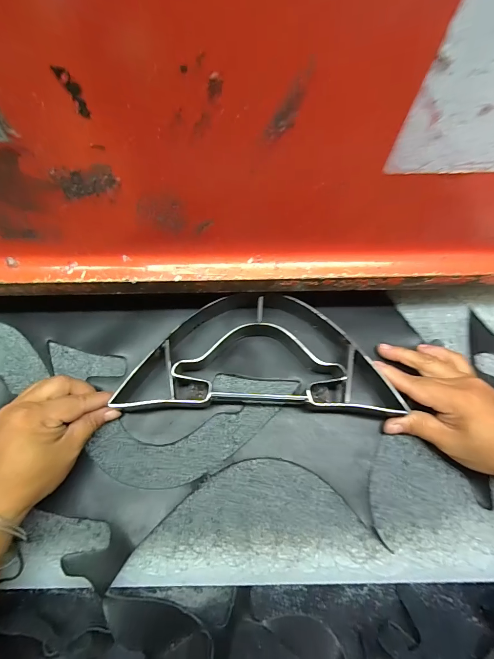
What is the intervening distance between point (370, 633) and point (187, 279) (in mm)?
357

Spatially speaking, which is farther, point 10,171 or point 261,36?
point 10,171

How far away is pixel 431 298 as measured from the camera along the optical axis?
38.5 cm

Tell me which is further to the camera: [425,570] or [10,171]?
[425,570]

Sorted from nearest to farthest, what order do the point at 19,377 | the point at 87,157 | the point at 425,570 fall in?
the point at 87,157, the point at 425,570, the point at 19,377

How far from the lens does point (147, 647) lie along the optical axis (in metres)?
0.274

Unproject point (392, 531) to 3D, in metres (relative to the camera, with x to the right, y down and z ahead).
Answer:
(0.130, 0.181, 0.291)

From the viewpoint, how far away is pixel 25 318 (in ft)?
1.200

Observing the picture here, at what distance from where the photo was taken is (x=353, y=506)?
0.973 feet

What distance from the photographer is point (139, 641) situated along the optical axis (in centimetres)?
27.2

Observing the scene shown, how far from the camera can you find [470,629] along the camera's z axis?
293 millimetres

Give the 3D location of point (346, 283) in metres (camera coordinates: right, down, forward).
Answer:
(0.099, -0.046, 0.324)

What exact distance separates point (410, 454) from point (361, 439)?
1.90 inches

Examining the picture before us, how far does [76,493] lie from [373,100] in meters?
0.383

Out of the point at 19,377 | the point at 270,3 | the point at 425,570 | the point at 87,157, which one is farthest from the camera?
the point at 19,377

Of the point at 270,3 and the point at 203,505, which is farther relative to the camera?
the point at 203,505

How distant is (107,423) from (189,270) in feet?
0.560

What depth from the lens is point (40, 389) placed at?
0.285 metres

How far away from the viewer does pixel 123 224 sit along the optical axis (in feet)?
0.909

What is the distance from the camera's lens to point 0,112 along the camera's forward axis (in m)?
0.187

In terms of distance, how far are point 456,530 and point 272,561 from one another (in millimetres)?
167

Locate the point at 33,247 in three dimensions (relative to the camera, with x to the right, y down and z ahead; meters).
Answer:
(-0.195, -0.075, 0.297)

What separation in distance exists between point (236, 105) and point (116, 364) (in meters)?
0.266
